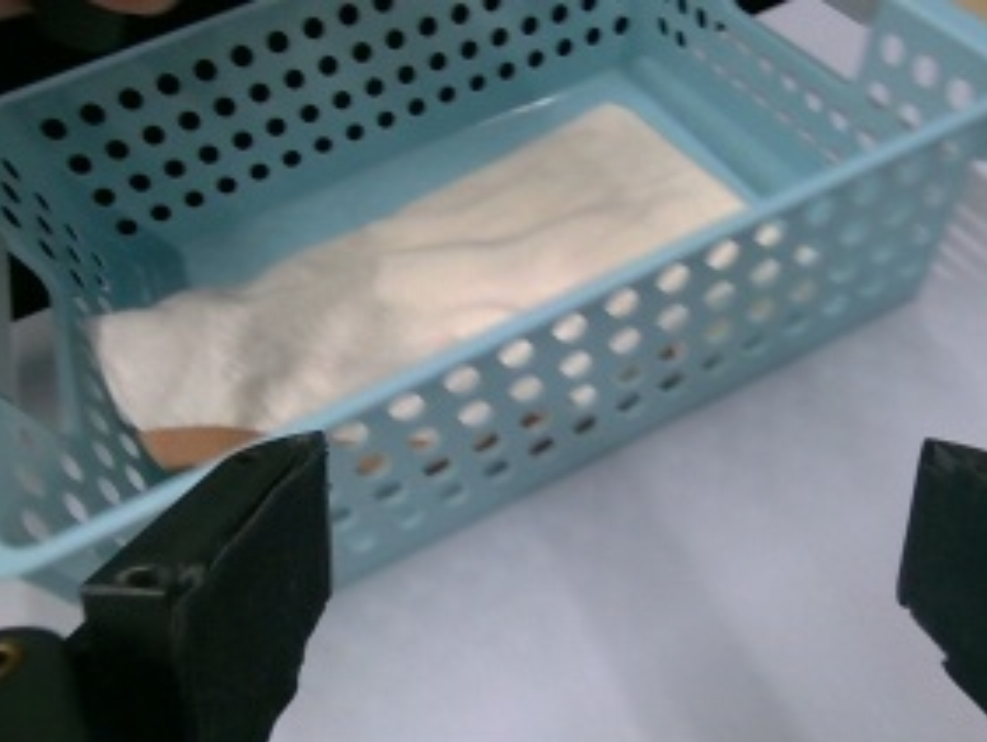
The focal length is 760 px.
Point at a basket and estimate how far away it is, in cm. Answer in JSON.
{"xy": [260, 113], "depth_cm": 31.8}
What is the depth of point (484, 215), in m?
0.31
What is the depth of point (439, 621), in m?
0.23
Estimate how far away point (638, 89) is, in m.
0.36
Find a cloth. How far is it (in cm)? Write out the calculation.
Location: (225, 358)
Endpoints: (115, 403), (689, 161)
Size in the image = sqrt((689 - 115)^2 + (403 - 161)^2) = 623 px
Real size: about 23.2 cm
Distance = focal length * real size / size in the image = 760 * 23.2 / 623 = 28.3 cm
